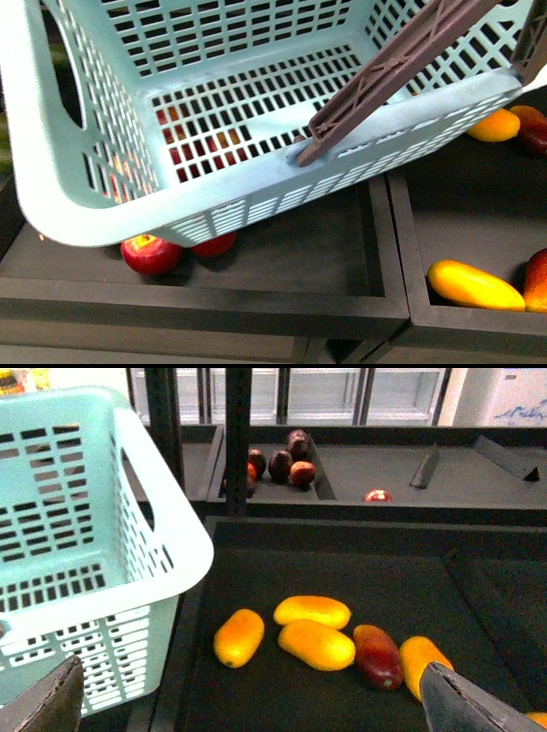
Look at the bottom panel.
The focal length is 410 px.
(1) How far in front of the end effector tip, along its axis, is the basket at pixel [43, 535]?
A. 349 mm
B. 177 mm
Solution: A
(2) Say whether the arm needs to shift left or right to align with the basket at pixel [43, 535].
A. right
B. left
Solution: B
